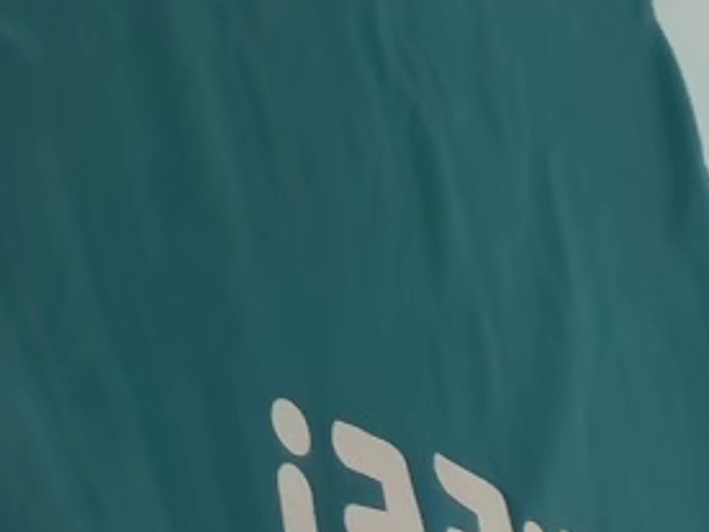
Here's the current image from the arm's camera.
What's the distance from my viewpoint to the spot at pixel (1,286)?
27.7 cm

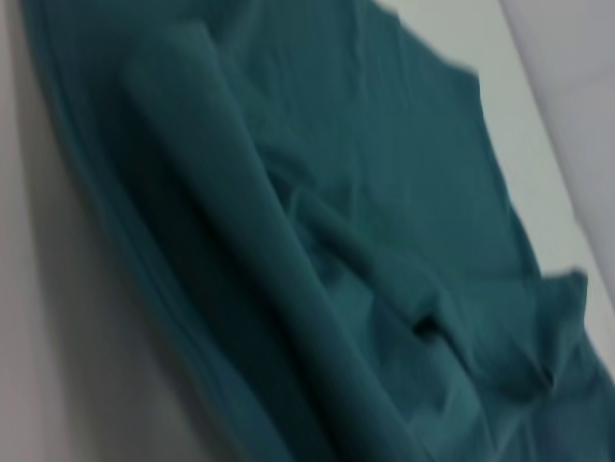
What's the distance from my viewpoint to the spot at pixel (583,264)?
80.4 cm

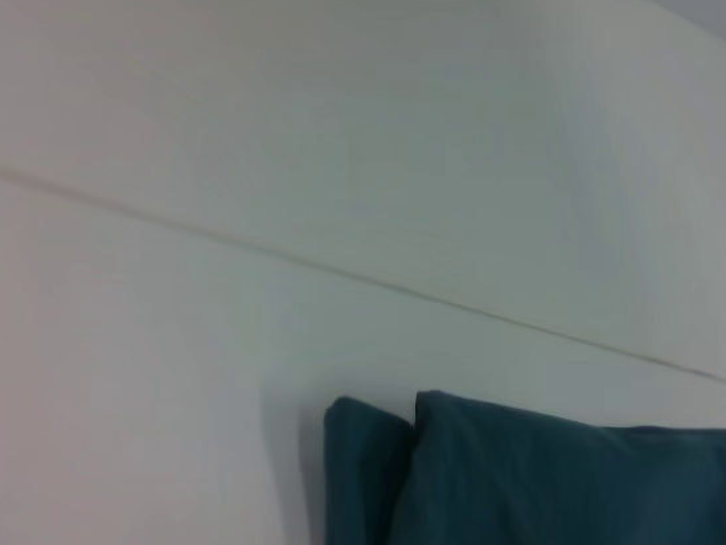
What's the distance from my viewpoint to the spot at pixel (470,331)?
34.7 cm

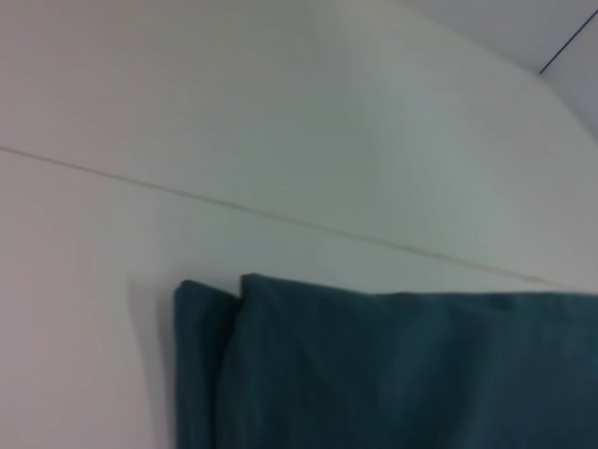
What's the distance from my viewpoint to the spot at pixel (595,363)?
44.8 cm

